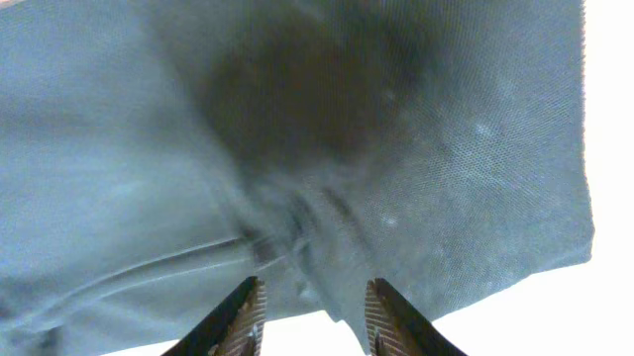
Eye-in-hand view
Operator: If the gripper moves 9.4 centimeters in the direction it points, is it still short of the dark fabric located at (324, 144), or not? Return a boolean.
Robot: false
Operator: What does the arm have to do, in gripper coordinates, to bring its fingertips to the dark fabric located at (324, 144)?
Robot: 0.4 centimeters to the right, 2.6 centimeters up, 6.0 centimeters forward
